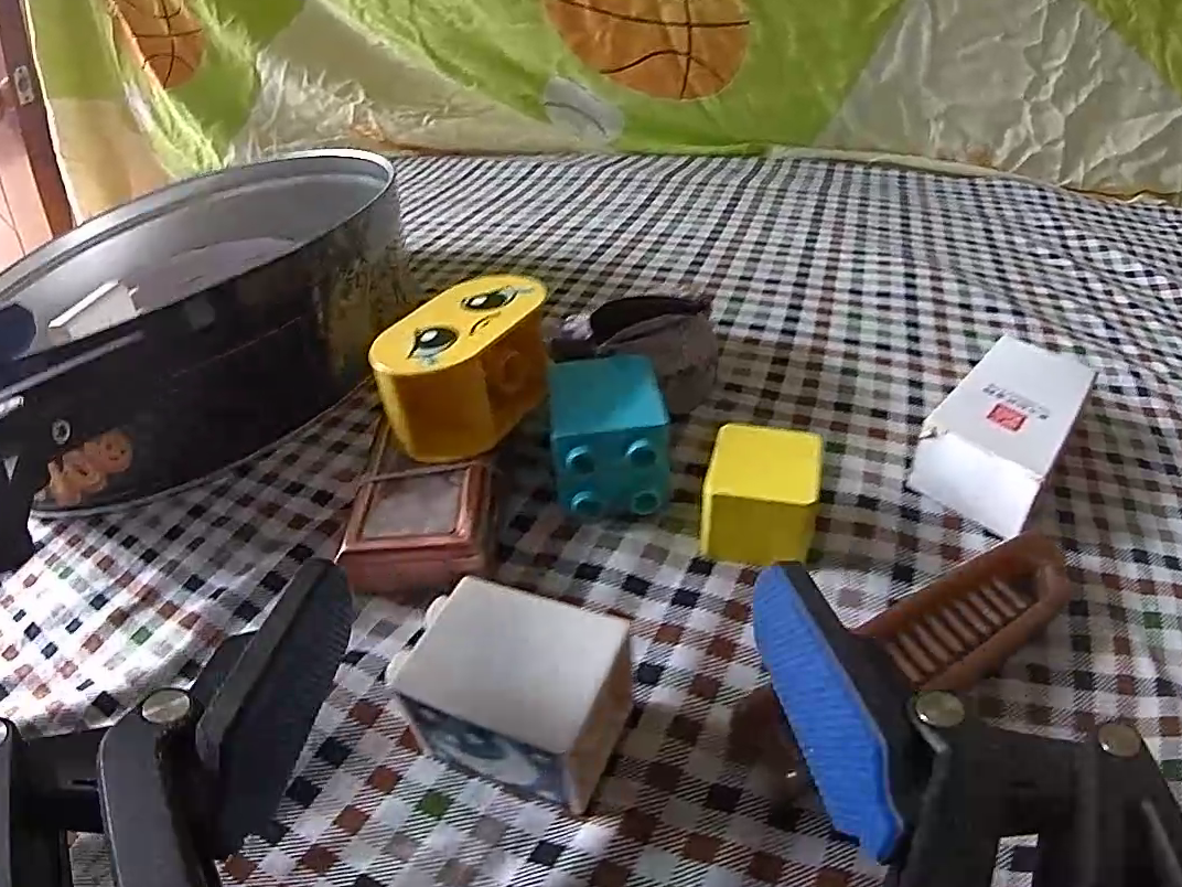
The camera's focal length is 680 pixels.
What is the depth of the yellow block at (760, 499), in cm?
17.9
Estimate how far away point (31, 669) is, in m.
0.15
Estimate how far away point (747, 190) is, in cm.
42.5
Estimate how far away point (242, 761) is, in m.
0.07
